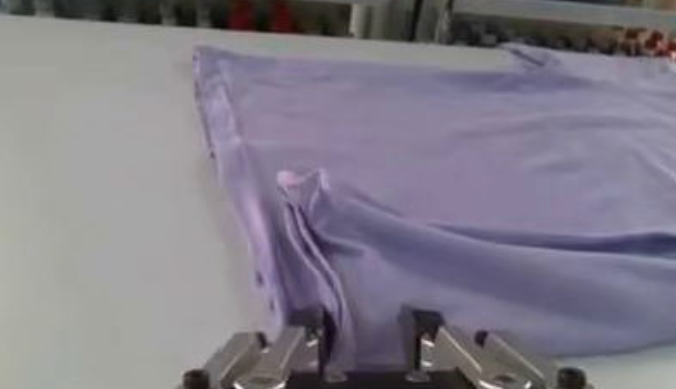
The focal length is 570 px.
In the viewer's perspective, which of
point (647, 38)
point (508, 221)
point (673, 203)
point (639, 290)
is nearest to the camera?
point (639, 290)

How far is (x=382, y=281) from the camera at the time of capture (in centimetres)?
27.1

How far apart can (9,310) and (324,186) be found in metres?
0.15

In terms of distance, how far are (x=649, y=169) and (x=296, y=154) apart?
9.91 inches

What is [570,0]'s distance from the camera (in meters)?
1.12

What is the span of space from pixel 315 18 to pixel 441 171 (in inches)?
37.17

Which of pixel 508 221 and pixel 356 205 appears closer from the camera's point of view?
pixel 356 205

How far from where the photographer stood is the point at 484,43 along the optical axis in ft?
4.17

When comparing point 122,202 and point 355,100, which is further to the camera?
point 355,100

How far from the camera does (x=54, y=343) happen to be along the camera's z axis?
216mm

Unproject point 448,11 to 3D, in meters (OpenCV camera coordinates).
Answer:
(0.190, -0.317, 0.976)

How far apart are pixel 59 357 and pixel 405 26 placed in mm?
913

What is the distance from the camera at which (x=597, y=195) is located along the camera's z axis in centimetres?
36.5

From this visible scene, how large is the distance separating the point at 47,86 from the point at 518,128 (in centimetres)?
33.6

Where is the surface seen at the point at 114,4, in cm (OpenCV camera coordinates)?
(-46.1, -39.2, 115.2)

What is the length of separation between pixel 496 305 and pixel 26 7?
1090 mm

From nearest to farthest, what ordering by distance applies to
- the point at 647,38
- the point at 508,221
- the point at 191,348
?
1. the point at 191,348
2. the point at 508,221
3. the point at 647,38

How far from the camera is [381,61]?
0.52 meters

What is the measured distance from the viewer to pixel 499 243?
30.3 centimetres

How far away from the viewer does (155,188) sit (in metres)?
0.30

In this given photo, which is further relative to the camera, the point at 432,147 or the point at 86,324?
the point at 432,147

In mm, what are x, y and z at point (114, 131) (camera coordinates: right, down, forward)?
(-137, -39, 346)

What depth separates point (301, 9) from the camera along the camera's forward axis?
1.21 meters
